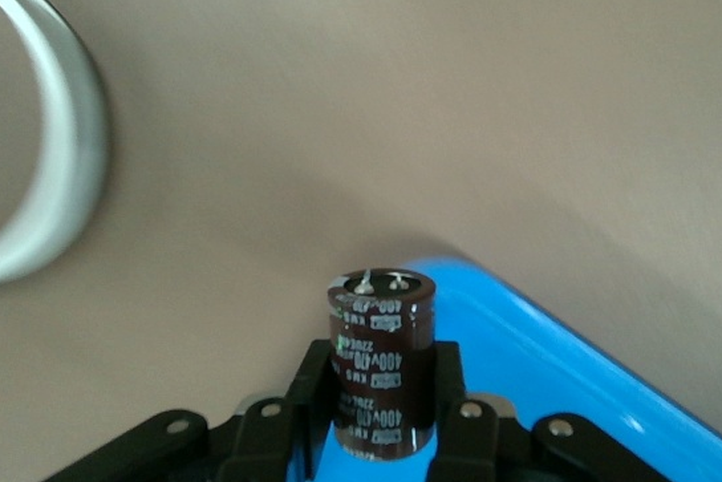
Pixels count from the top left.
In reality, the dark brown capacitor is 3 cm wide.
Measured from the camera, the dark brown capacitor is 13 cm away.
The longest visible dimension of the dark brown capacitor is 5 cm.
